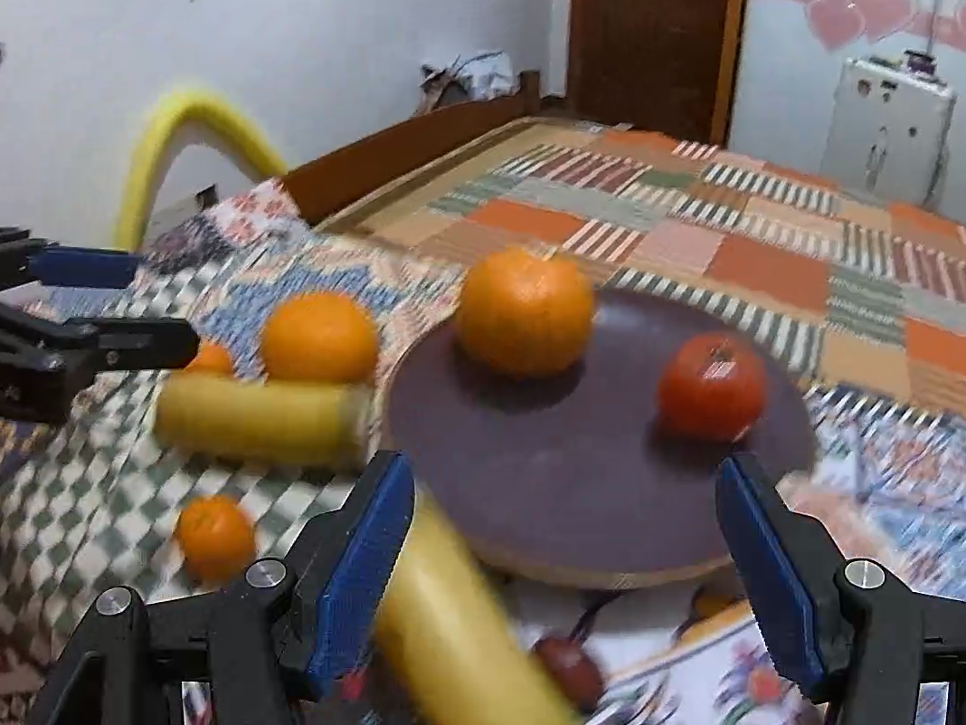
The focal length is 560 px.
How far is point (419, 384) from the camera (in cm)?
25.8
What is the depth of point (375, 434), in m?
0.25
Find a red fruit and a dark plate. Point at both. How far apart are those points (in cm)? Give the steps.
Red fruit: pixel (710, 389), depth ≈ 22.1 cm
Dark plate: pixel (559, 479), depth ≈ 22.6 cm
Offset across the image ≈ 7.2 cm
Depth offset = 22.6 − 22.1 = 0.5 cm
Straight-line distance = √(offset across the image² + depth offset²) = √(7.2² + 0.5²) = 7.2 cm
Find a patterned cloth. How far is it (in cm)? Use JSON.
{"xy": [905, 303], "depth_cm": 73.7}
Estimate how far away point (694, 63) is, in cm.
240.2
